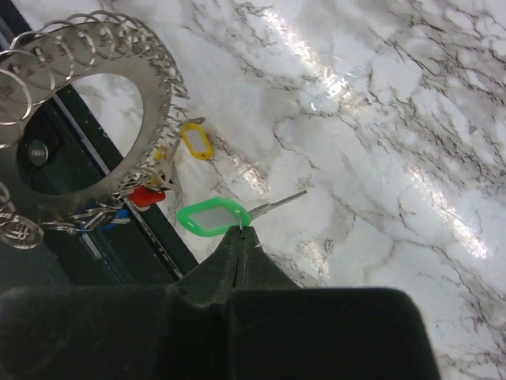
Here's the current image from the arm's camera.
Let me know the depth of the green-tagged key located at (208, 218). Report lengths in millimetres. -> The range from the camera to the green-tagged key located at (208, 218) is 151 millimetres.
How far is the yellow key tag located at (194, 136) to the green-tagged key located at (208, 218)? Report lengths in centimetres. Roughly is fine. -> The distance from the yellow key tag located at (194, 136) to the green-tagged key located at (208, 218) is 17 centimetres.
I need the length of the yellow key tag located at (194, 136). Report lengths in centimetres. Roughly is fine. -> At full length, the yellow key tag located at (194, 136) measures close to 4 centimetres.
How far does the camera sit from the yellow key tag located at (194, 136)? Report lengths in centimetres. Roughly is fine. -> The range from the camera to the yellow key tag located at (194, 136) is 30 centimetres.
